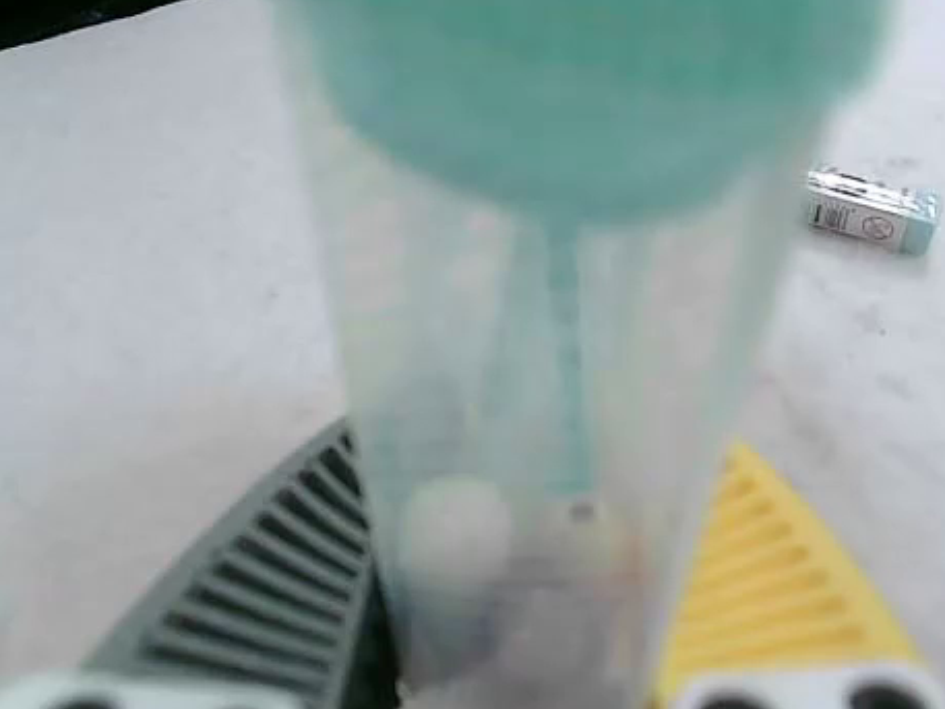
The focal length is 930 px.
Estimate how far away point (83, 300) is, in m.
0.32
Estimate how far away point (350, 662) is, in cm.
10.1
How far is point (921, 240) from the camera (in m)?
0.30
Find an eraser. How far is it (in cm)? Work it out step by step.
Pixel: (871, 216)
Edges: (805, 198), (936, 228)
Apparent span = sqrt((936 - 805)**2 + (228 - 198)**2) = 134 px
Actual span ~ 4.2 cm
Distance from the camera = focal length * actual span / apparent span = 930 * 4.2 / 134 = 29.1 cm
